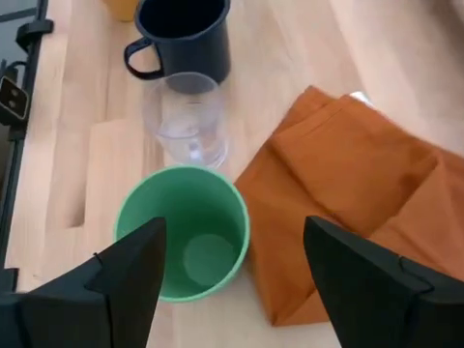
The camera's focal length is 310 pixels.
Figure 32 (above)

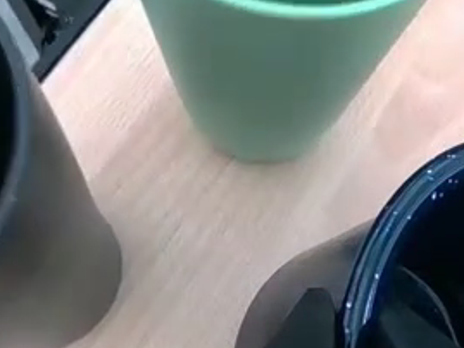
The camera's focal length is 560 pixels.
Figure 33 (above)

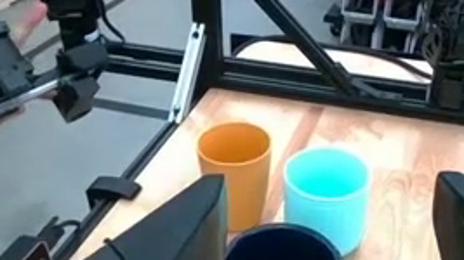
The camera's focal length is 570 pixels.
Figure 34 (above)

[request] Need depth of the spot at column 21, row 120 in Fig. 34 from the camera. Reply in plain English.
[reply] The image puts the spot at column 21, row 120 in Fig. 34 at a depth of 247.4 cm.
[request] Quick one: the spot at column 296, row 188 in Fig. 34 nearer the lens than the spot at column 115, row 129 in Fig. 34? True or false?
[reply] True
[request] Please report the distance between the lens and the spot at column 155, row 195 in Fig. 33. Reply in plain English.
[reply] The estimated depth of the spot at column 155, row 195 in Fig. 33 from the camera is 21.9 cm.
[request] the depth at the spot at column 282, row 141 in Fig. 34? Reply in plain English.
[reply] The image puts the spot at column 282, row 141 in Fig. 34 at a depth of 75.6 cm.
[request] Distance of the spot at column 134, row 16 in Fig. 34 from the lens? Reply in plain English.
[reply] Seen from the camera, the spot at column 134, row 16 in Fig. 34 lies at a depth of 333.7 cm.
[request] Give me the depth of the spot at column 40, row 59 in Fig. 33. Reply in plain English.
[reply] By my estimate, the spot at column 40, row 59 in Fig. 33 is 24.3 cm from the camera.
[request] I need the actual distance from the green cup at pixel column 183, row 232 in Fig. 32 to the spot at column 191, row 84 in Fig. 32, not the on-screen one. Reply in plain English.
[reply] A string stretched from the green cup at pixel column 183, row 232 in Fig. 32 to the spot at column 191, row 84 in Fig. 32 would measure 15.6 cm.
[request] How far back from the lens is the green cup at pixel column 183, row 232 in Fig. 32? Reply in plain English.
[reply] Relative to the camera, the green cup at pixel column 183, row 232 in Fig. 32 sits at a depth of 28.6 cm.
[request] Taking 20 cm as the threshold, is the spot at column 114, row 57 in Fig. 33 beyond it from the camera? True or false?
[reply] True
